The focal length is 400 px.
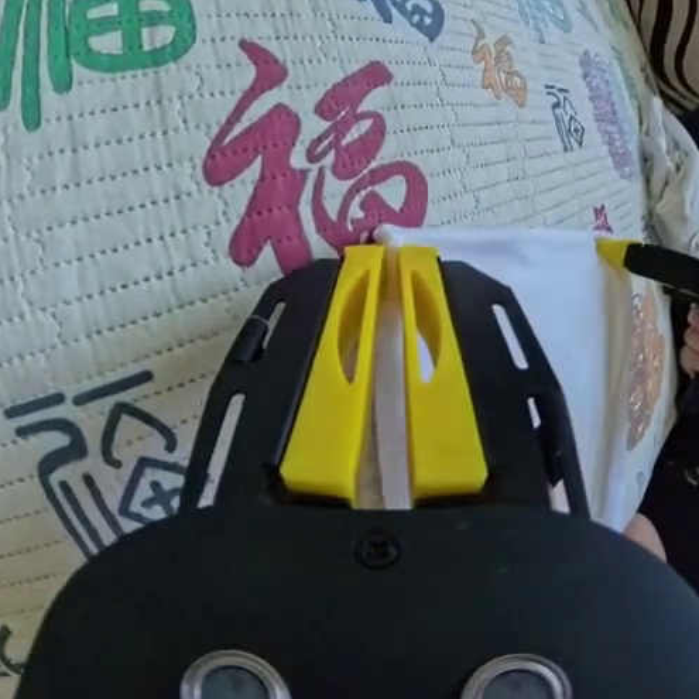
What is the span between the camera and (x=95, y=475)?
13.7 cm

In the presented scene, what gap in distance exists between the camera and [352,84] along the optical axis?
0.17m

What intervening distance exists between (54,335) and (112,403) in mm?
33

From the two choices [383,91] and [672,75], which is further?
[672,75]

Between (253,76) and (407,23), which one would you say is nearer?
(253,76)

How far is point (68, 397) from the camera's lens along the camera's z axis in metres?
0.13

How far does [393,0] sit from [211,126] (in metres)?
0.15

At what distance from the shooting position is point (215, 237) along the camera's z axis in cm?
15.1

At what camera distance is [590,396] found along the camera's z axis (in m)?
0.31

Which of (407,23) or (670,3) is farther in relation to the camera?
(670,3)

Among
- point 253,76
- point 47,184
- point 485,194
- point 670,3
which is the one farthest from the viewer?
point 670,3

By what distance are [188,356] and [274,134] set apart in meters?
0.10

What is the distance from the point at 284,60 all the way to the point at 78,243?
0.12 metres

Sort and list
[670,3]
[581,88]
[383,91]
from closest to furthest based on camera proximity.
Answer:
[383,91] < [581,88] < [670,3]

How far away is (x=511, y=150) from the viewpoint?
239 millimetres

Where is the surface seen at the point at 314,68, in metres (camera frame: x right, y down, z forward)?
(-0.021, -0.135, 0.159)

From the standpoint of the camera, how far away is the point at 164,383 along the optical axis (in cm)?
14.8

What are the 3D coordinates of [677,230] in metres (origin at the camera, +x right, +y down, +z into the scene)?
(0.435, -0.129, 0.394)

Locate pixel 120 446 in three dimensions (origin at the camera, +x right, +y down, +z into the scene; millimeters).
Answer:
(-87, 42, 142)

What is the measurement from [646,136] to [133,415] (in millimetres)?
664

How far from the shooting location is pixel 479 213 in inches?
8.83

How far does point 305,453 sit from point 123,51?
169mm

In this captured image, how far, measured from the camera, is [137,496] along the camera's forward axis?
0.15 meters
